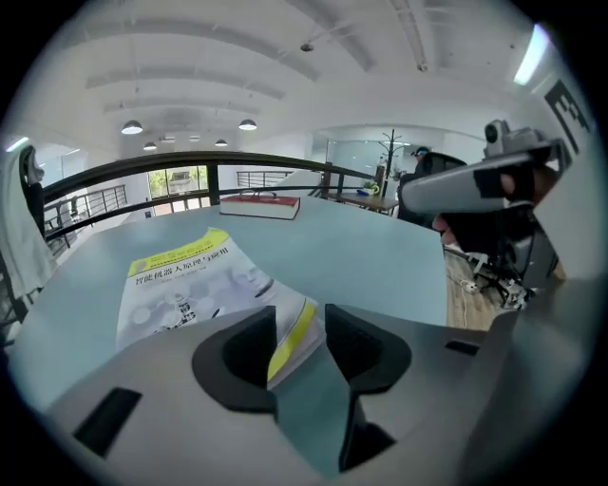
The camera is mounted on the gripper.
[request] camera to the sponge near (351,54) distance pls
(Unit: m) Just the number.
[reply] Sponge not visible
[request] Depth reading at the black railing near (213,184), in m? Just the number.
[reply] 0.71
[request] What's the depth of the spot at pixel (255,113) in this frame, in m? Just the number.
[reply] 4.21
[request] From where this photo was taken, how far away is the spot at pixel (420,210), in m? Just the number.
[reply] 0.09
